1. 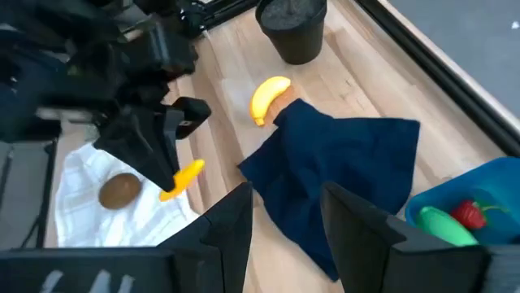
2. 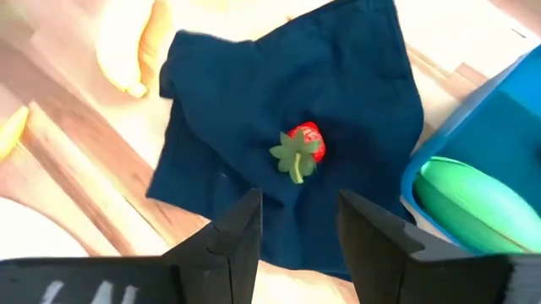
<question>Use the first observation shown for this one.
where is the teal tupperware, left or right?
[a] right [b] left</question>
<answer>[a] right</answer>
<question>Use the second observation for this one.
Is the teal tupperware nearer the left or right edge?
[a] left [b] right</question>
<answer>[b] right</answer>
